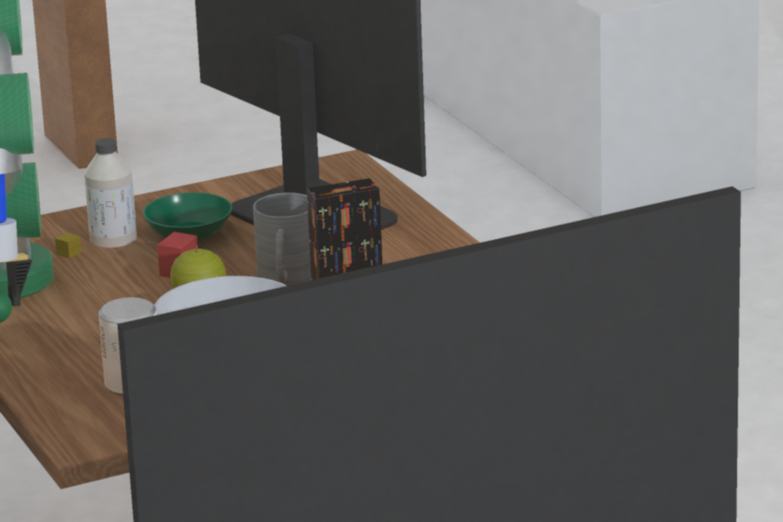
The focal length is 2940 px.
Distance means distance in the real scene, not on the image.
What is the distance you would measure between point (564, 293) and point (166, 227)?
0.926 m

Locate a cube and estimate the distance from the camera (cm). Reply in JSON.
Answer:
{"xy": [68, 245], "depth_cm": 420.6}

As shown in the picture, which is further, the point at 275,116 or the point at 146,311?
the point at 275,116

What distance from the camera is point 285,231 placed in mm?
4045

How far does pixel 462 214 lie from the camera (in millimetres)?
5881

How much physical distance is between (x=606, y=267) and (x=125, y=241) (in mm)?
1010

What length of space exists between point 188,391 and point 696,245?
656 mm

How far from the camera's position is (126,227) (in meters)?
4.242

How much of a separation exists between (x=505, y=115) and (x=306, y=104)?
1.949 m

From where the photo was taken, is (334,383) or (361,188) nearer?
(334,383)

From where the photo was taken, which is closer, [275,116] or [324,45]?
[324,45]

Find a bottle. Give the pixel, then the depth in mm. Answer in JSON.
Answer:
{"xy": [109, 197], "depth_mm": 4214}

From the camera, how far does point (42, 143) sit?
6.321 metres

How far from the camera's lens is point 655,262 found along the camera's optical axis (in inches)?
137.58

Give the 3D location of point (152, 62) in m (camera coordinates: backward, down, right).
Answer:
(-6.758, -0.457, -0.551)

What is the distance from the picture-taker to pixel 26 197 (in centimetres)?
405.1

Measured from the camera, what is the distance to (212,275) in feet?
13.208

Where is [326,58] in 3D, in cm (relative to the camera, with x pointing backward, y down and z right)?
(-417.2, -28.8, -9.2)

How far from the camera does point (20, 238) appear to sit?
13.437 ft
